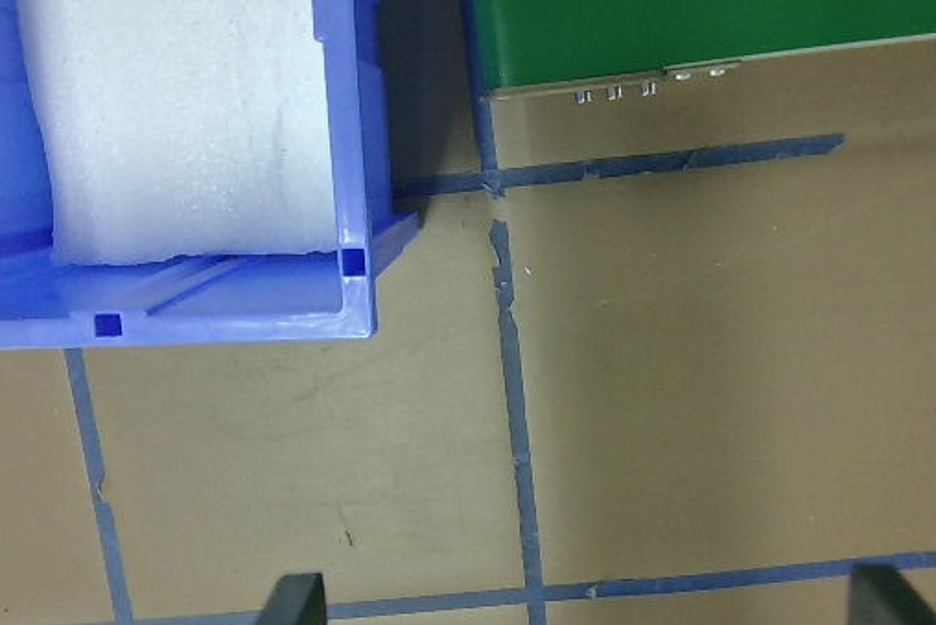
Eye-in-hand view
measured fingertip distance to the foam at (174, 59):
34 cm.
